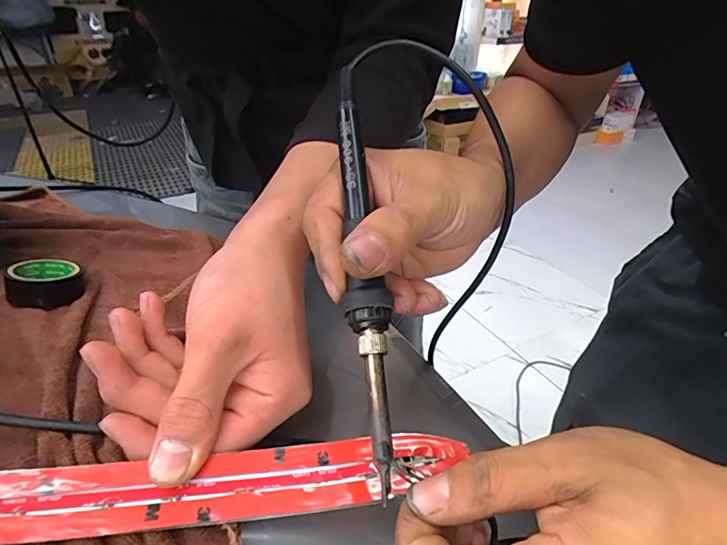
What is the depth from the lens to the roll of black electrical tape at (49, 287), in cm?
31.4
